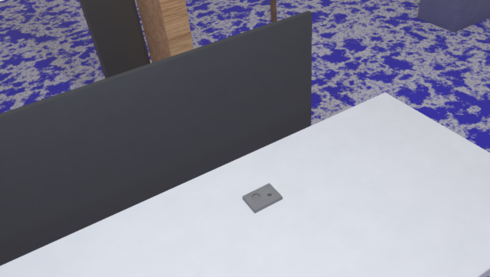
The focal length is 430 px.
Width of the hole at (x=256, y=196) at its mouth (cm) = 1.9 cm
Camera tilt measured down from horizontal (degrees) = 38°
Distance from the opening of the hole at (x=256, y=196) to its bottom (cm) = 0.4 cm
